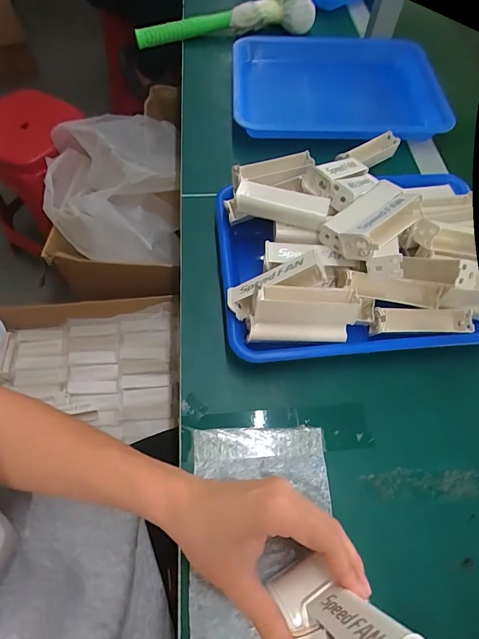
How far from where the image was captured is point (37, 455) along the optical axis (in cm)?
32.8

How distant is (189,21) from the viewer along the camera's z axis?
714 millimetres

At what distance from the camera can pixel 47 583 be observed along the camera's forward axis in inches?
14.04

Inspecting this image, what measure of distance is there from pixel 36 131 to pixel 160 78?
0.600 metres

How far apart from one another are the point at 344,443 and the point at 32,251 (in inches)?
48.06

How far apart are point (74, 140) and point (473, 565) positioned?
109.5cm

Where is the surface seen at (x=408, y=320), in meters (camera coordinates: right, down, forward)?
(0.192, 0.001, 0.434)

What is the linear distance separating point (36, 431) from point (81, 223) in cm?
62.8

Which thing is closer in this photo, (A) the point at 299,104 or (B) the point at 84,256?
(A) the point at 299,104

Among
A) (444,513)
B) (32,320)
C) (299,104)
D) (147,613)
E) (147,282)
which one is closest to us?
(444,513)

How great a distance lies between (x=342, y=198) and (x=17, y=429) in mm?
396

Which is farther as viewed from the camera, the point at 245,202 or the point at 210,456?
the point at 245,202

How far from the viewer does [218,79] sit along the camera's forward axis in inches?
25.58

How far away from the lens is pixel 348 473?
0.355 meters

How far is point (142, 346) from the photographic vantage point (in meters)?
0.818

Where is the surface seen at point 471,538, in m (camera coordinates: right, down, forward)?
(0.202, 0.190, 0.333)

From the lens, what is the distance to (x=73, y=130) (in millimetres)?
958

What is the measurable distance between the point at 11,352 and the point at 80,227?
306 mm

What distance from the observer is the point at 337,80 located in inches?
26.89

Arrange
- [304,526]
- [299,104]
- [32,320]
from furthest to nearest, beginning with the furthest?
[32,320], [299,104], [304,526]

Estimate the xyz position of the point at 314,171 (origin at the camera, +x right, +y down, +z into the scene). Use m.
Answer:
(0.085, -0.168, 0.434)

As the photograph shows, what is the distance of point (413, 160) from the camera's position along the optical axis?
0.601m

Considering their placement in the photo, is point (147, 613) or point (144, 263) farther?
point (144, 263)
